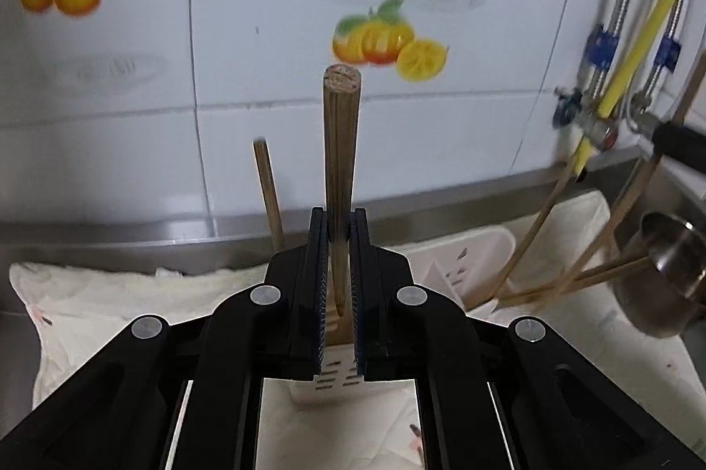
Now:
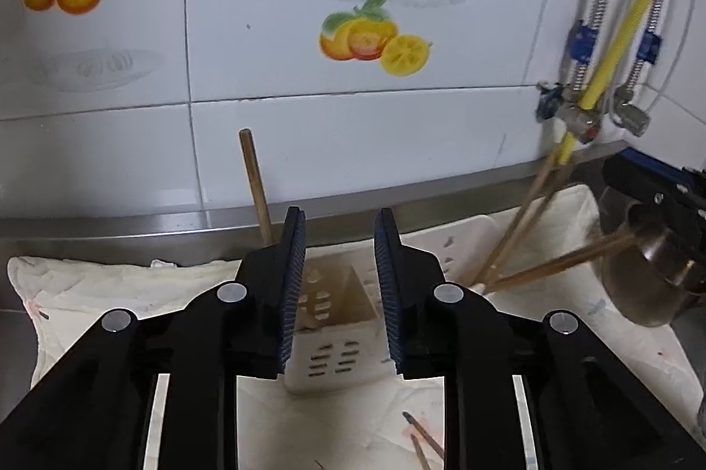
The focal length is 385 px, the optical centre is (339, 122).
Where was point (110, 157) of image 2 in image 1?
[114, 164]
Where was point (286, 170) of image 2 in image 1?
[298, 179]
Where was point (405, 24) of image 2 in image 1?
[422, 28]
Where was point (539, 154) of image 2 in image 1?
[554, 161]
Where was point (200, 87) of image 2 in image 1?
[206, 92]
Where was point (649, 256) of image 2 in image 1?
[661, 267]
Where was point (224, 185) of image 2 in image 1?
[232, 193]
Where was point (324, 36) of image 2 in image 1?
[337, 40]
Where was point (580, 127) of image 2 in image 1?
[598, 135]
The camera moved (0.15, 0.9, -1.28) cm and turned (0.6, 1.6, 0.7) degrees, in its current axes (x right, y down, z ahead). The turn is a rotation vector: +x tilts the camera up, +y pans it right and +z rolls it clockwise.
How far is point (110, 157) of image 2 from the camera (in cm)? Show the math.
In image 1: (114, 164)
Lens distortion: too large to triangulate
Estimated depth ≈ 27.4 cm
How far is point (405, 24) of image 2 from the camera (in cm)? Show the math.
In image 1: (422, 28)
Lens distortion: small
Corrected for the turn = (422, 28) rotated by (-0.6, -1.6, -0.7) degrees = (410, 32)
Shift in y = 32 − 24 = 8 px, too small to triangulate
Estimated depth ≈ 30.1 cm
